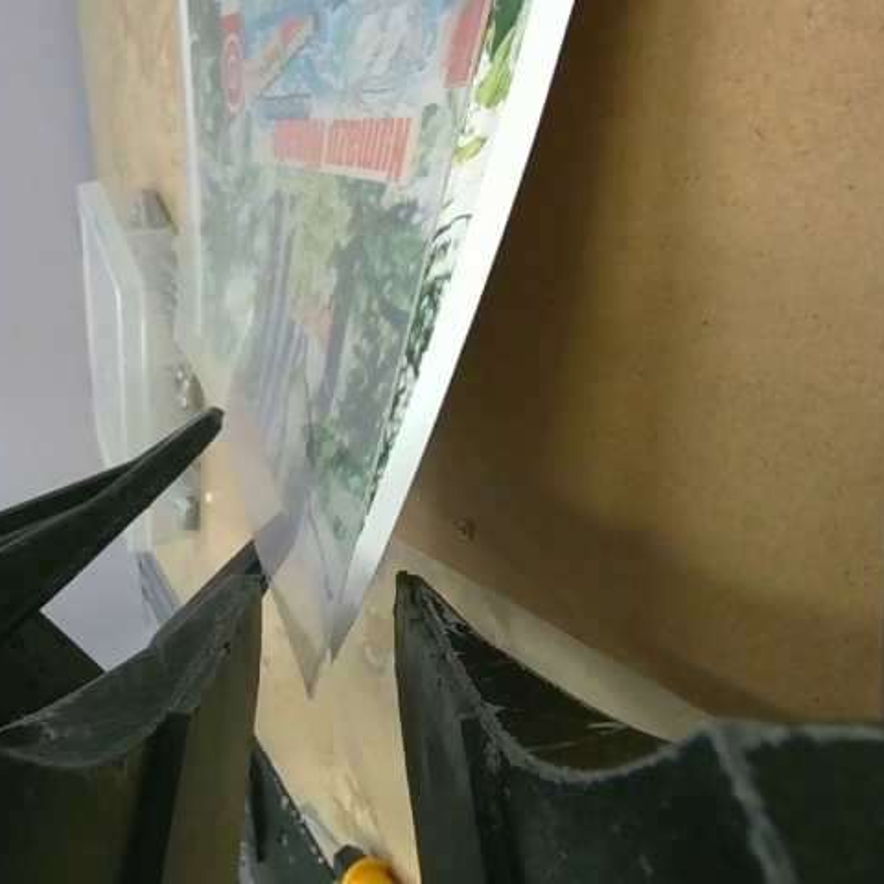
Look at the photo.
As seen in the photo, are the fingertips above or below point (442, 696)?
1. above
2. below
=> 1. above
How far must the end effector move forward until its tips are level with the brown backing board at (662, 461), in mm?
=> 9 mm
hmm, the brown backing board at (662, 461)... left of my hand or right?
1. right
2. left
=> 1. right
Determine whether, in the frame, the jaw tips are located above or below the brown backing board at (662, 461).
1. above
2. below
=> 2. below
